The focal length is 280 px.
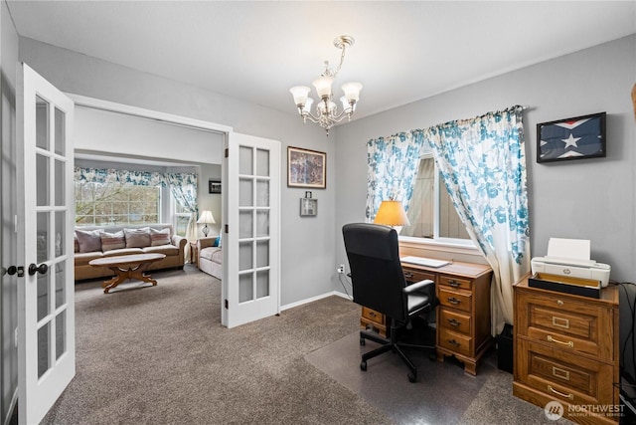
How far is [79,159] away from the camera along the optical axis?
5945 mm

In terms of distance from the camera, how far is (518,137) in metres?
2.38

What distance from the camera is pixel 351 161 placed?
3.89 m

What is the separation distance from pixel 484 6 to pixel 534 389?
244cm

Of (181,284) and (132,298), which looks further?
(181,284)

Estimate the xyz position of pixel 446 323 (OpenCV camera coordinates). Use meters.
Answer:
(1.07, 0.93, 2.36)

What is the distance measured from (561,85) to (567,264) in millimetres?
1405

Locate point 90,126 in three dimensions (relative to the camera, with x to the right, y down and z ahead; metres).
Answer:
(-3.45, -1.30, 4.30)

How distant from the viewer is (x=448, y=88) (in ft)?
9.27

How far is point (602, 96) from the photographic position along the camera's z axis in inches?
80.7

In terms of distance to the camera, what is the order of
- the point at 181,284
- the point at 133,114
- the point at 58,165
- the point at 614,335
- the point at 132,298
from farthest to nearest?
the point at 181,284 > the point at 132,298 > the point at 133,114 > the point at 58,165 > the point at 614,335

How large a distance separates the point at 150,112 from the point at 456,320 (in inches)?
125

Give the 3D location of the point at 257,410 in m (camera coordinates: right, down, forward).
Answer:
(-0.38, 1.26, 1.80)

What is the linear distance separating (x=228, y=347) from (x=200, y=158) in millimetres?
4174

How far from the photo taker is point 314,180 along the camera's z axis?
3.85 metres

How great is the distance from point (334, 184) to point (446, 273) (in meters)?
2.14

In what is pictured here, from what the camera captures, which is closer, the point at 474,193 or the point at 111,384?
the point at 111,384

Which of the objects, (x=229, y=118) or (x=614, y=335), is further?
(x=229, y=118)

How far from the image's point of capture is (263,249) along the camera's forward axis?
340 centimetres

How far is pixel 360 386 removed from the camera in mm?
2051

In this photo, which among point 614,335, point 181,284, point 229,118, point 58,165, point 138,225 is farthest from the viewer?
point 138,225

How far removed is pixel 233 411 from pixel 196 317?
1794 mm

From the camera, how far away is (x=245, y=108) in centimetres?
320
